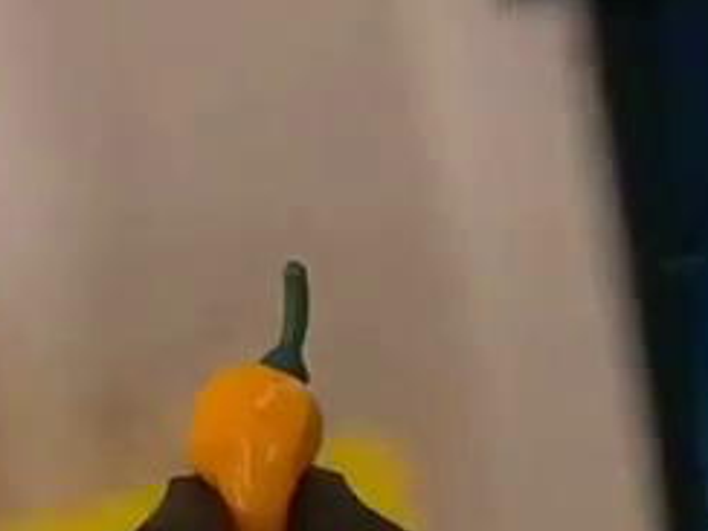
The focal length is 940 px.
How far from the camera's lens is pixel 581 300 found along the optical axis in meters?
0.253

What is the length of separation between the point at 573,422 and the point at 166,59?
0.135m

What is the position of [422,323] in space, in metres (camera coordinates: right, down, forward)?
(0.015, 0.014, 0.232)

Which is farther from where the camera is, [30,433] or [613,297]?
[613,297]

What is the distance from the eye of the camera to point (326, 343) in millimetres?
220

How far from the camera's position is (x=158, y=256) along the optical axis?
20.2 cm

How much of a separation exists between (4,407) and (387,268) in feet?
0.309

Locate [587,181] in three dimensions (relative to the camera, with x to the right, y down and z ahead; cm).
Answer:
(5.6, -2.0, 25.5)

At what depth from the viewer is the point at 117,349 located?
0.645ft

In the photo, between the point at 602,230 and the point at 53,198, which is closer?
the point at 53,198

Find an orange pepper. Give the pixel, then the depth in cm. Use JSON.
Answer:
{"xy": [250, 457], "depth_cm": 9.2}

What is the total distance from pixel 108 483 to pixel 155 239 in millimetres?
54

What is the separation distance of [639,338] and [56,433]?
0.497 feet

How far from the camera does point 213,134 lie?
8.25 inches

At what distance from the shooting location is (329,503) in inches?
3.72

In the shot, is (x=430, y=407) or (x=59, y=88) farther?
(x=430, y=407)

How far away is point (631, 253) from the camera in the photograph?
0.852ft

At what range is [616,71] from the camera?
0.259 meters
